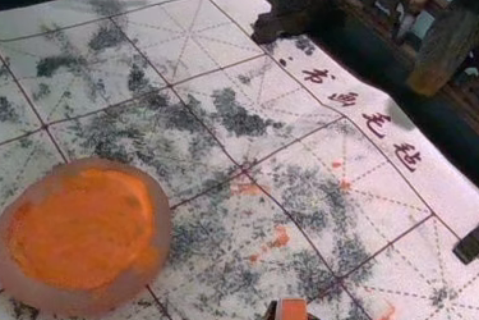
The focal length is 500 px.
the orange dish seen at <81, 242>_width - 10.1 cm
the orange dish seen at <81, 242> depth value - 28.0 cm
